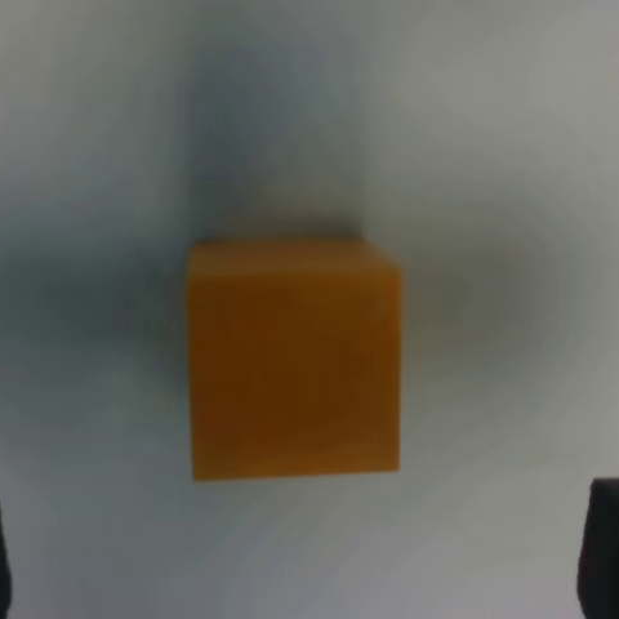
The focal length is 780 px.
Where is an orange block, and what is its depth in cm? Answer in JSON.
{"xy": [295, 319], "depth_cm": 15.5}
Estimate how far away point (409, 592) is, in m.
0.219
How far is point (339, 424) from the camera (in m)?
0.161
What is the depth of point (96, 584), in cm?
21.0
